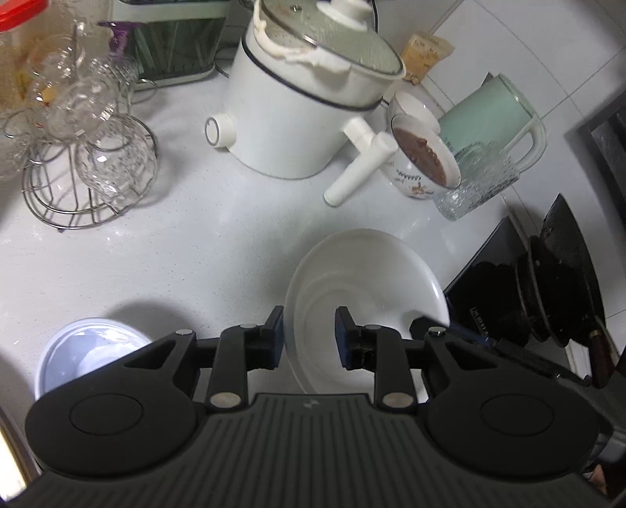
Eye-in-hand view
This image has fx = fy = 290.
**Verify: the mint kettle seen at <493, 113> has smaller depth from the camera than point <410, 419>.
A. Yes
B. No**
B. No

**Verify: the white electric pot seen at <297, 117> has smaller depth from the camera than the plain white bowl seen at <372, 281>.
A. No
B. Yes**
A. No

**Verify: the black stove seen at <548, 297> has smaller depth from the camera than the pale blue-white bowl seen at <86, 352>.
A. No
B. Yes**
A. No

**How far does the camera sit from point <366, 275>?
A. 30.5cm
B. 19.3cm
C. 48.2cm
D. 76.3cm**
B. 19.3cm

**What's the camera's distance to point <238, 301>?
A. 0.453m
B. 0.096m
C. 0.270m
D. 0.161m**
C. 0.270m

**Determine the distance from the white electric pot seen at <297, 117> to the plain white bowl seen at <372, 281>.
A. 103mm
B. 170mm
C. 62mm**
B. 170mm

